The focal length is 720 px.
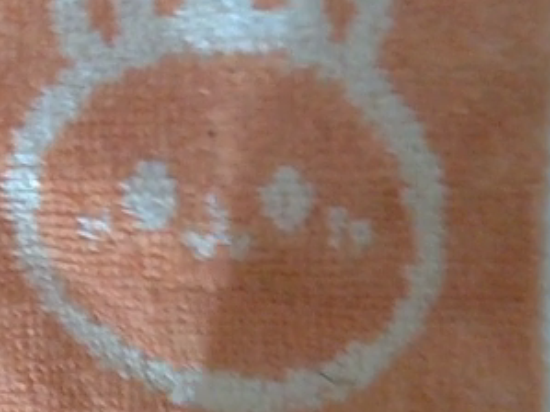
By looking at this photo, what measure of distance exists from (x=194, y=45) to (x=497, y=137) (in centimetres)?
3.6

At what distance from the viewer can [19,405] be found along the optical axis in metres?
0.094

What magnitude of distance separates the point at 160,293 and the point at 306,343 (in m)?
0.019

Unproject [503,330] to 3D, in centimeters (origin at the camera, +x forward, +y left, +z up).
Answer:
(8.7, -2.6, -1.5)

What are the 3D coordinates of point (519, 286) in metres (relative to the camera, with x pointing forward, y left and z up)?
(0.087, -0.028, -0.009)

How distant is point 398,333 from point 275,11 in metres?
0.041

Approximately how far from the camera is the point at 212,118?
0.087 m

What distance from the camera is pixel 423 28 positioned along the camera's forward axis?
3.32 inches

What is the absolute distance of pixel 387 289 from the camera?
8.8 cm

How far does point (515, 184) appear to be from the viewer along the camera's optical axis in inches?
3.36

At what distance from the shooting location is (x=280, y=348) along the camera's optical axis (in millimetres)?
90

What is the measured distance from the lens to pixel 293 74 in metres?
0.086

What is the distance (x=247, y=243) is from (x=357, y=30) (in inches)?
1.09

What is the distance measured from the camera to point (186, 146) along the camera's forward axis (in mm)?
88

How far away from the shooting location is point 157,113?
0.288ft

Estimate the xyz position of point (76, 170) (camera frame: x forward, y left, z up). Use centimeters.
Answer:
(8.9, 2.5, 0.5)

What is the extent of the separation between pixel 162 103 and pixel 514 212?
4.3 centimetres
